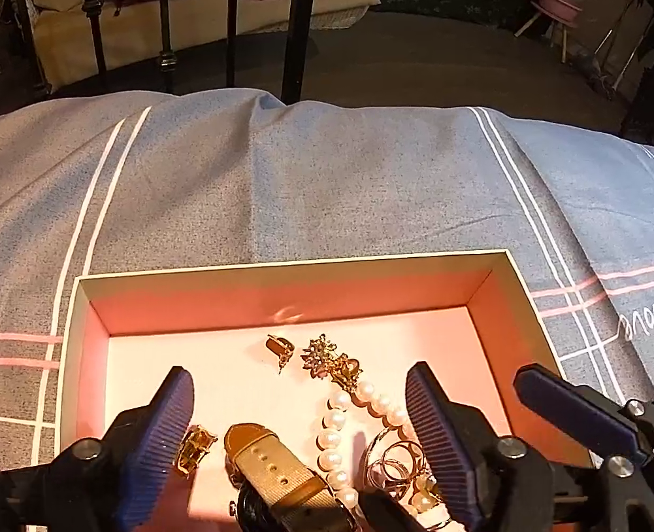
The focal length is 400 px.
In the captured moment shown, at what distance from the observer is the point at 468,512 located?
6.4 centimetres

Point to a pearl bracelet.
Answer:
(334,436)

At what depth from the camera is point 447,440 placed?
0.081 meters

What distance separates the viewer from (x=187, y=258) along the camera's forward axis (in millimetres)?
202

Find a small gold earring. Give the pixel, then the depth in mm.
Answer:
(279, 347), 183 mm

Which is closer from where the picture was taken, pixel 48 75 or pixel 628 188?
pixel 628 188

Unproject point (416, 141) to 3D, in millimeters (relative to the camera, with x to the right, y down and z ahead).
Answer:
(70, -95, 295)

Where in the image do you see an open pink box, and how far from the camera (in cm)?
(290, 271), 16.0 cm

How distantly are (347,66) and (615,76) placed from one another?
76.87 inches

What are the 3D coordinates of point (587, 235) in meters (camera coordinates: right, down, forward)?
(0.202, -0.023, 0.263)

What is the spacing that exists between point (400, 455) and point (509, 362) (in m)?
0.071

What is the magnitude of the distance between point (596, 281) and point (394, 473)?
19.6 centimetres

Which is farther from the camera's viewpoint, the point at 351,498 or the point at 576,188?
the point at 576,188

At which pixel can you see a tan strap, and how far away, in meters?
(286,486), 0.101 meters

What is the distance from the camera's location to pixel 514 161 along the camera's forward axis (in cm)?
30.4

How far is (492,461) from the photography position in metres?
0.071

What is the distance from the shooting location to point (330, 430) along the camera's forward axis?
0.165 metres

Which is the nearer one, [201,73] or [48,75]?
[48,75]

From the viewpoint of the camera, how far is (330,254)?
0.221 meters

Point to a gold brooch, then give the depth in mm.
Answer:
[332, 358], 184 mm

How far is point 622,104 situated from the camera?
191.1cm

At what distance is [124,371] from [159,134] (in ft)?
0.532

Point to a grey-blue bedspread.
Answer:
[302,177]
